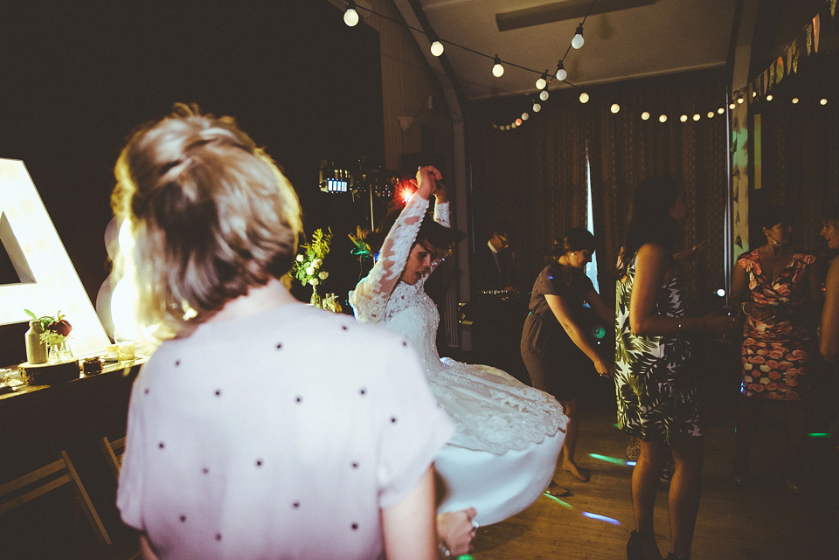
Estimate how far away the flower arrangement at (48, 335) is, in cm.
230.3
